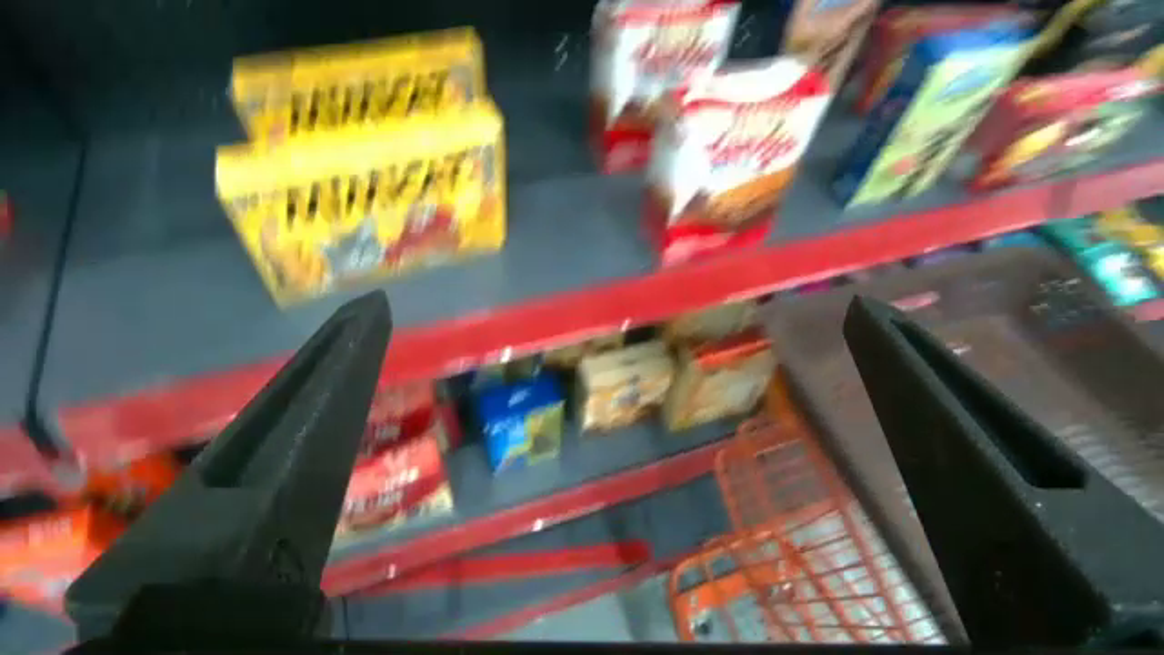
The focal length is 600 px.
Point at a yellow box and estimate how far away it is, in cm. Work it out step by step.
Pixel: (357, 202)
Edges: (237, 228), (502, 181)
Size in pixels = √((502 - 237)² + (228 - 181)²) = 269 px
Physical size ≈ 17.5 cm
Depth = focal length × physical size / size in pixels = 600 × 17.5 / 269 = 39.0 cm
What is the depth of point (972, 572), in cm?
8.5
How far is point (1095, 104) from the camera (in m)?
0.52
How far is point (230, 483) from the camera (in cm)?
7.7
